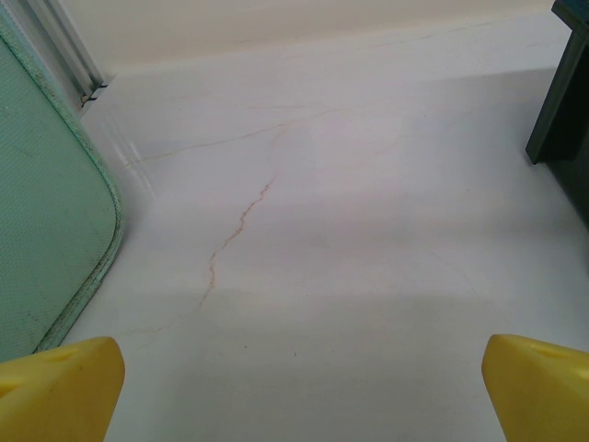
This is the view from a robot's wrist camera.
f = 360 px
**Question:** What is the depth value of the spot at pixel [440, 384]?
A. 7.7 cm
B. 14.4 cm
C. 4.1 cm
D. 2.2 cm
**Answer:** B

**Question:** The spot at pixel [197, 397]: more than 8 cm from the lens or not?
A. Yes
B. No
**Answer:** A

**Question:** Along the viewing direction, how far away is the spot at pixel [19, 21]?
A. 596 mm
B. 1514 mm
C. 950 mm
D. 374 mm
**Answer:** D

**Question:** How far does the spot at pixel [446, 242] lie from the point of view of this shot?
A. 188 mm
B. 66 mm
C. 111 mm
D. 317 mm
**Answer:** A

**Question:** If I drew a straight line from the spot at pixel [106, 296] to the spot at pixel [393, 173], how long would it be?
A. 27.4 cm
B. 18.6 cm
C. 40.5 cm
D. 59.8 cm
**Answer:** B

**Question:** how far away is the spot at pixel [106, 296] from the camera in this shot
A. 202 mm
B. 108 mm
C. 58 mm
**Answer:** A

